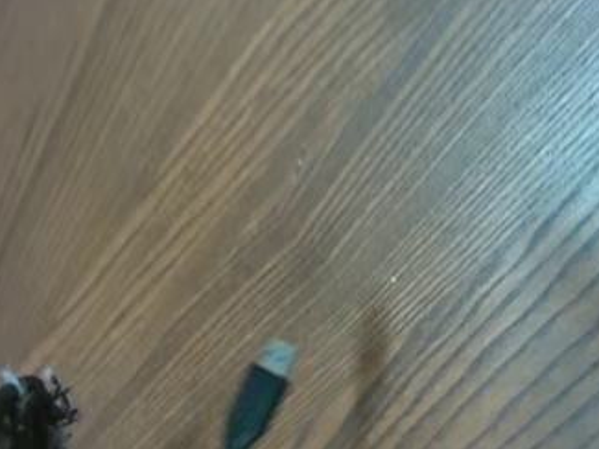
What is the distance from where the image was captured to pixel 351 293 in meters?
0.276

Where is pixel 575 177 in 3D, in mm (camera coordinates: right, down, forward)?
(103, -17, 212)

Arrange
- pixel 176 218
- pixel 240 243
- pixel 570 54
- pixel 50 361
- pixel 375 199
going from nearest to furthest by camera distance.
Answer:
pixel 570 54 < pixel 375 199 < pixel 240 243 < pixel 176 218 < pixel 50 361

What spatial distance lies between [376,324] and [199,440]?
5.37 inches

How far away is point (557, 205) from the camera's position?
0.712 ft

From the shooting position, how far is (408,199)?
0.840ft

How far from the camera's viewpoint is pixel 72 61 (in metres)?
0.401

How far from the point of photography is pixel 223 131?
32.0 cm

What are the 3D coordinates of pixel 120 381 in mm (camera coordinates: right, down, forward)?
(-107, 95, 383)

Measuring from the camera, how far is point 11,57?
0.444m

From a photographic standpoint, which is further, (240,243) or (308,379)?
(240,243)

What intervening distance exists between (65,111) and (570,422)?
13.75 inches

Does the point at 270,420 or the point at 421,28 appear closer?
the point at 421,28

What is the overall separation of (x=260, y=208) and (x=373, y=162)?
69 mm

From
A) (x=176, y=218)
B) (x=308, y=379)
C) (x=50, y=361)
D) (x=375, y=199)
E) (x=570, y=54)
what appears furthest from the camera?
(x=50, y=361)

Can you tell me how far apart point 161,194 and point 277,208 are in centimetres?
8.6

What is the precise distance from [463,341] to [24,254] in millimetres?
326

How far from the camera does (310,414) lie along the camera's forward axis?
29.5cm

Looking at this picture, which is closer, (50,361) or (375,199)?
(375,199)

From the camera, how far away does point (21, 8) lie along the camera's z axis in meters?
0.435

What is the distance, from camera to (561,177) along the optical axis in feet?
0.706

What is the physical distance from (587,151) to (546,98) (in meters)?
0.026

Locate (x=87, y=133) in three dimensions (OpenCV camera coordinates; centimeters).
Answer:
(-13.3, -5.8, 39.4)
